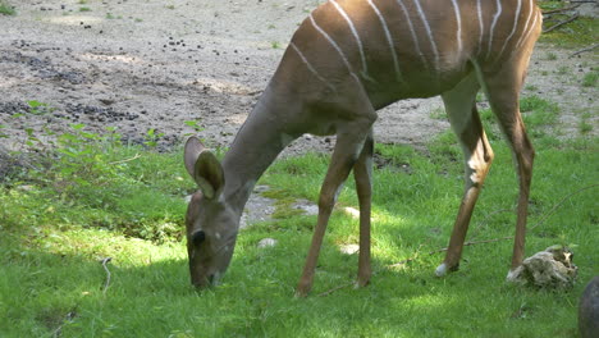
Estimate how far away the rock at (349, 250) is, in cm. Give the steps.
Opposite edges: (339, 249), (359, 249)
True size ≈ 14.4 cm
Apparent size = 359 − 339 = 20 px
Focal length ≈ 1610 px
Depth = focal length × true size / apparent size = 1610 × 14.4 / 20 = 1159.2 cm
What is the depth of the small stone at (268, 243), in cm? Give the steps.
Opposite edges: (257, 243), (277, 241)
True size ≈ 14.3 cm
Apparent size = √((277 − 257)² + (243 − 241)²) = 20 px
Depth = focal length × true size / apparent size = 1610 × 14.3 / 20 = 1151.2 cm
